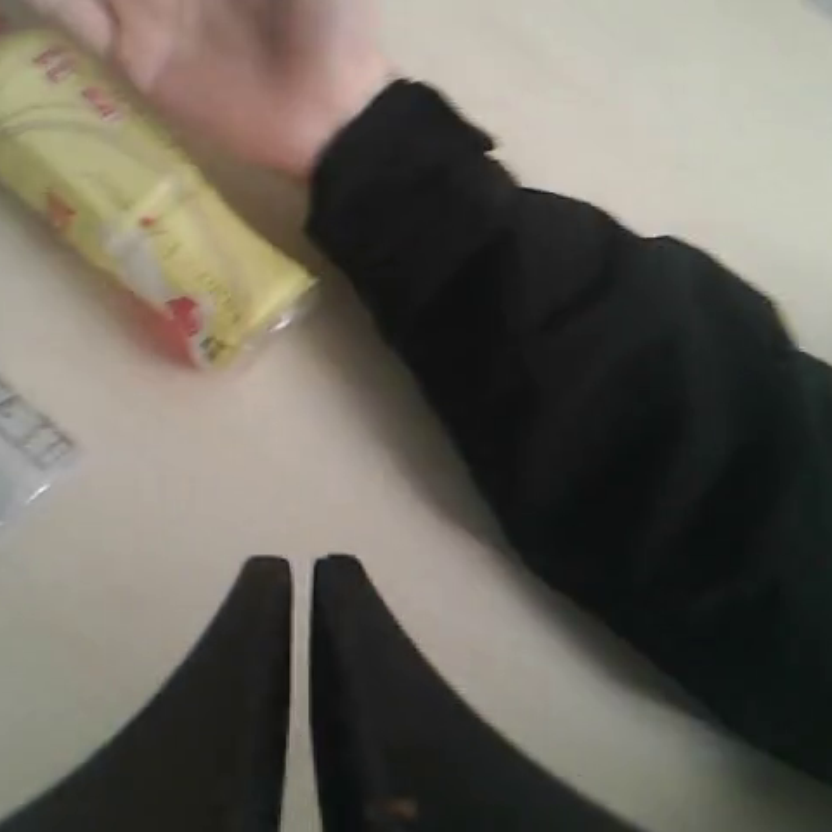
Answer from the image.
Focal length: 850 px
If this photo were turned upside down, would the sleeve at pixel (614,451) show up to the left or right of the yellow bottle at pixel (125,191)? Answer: Left.
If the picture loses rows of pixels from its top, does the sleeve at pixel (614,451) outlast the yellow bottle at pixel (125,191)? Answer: Yes.
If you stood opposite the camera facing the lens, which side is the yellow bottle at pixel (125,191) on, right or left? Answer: Right.
